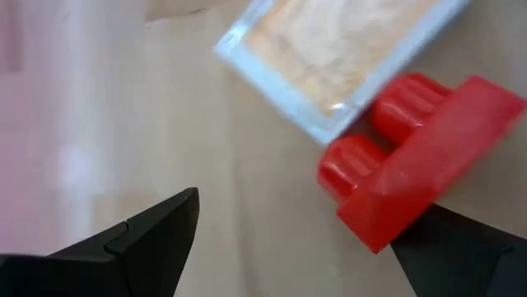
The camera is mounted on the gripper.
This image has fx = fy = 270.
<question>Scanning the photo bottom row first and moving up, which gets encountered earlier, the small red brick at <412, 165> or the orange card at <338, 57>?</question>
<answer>The small red brick</answer>
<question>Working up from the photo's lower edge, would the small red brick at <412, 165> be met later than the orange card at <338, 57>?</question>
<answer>No</answer>
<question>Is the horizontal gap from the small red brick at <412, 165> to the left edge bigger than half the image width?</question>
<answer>Yes</answer>
